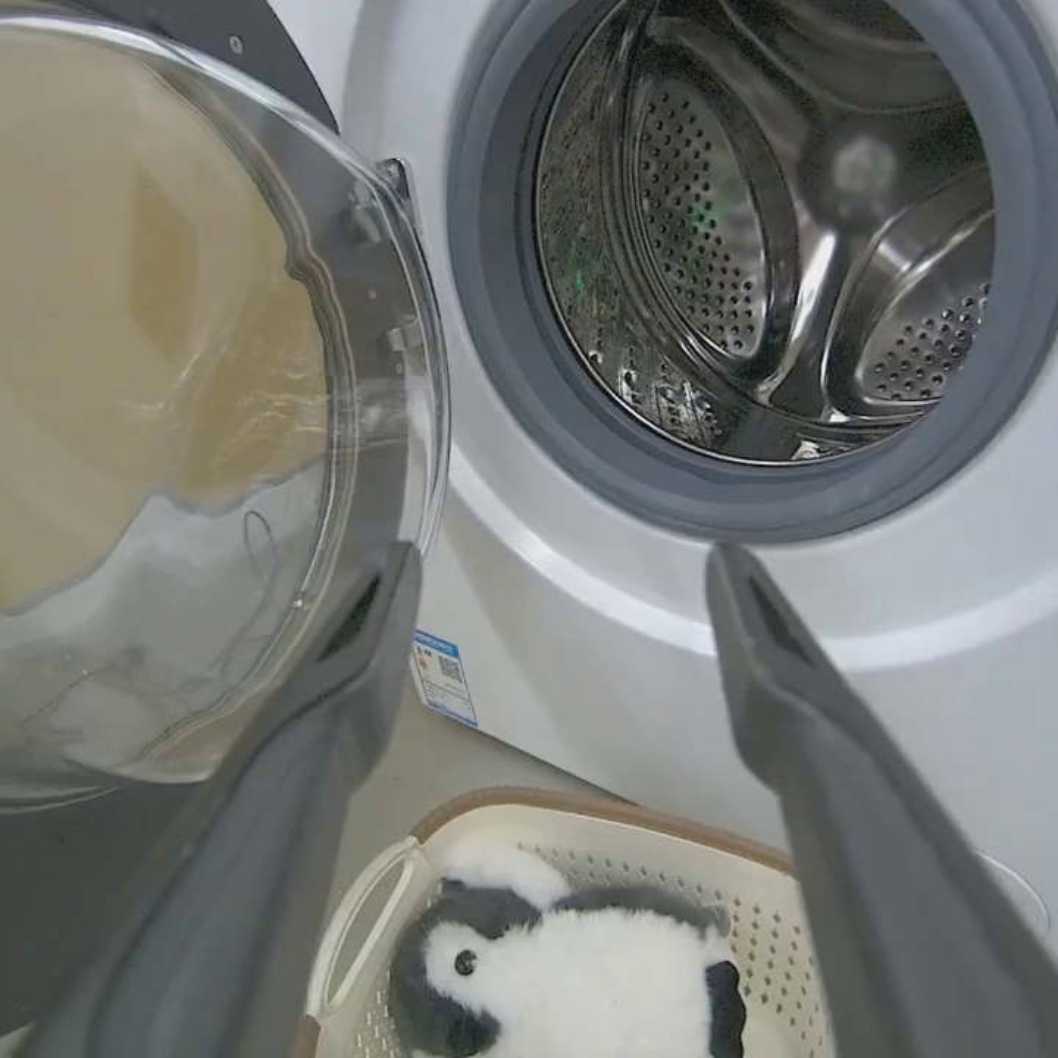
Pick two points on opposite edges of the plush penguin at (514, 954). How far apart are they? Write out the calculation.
Real size ≈ 20.8 cm
Opposite edges: (394, 954), (732, 954)
Size in pixels = 732 - 394 = 338 px
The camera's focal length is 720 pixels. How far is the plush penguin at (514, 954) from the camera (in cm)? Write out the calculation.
Depth = focal length * real size / size in pixels = 720 * 20.8 / 338 = 44.3 cm
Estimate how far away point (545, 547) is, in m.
0.546
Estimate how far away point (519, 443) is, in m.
0.516
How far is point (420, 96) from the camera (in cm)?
42.2
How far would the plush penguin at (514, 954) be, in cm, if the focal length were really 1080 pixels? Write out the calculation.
Depth = focal length * real size / size in pixels = 1080 * 20.8 / 338 = 66.5 cm
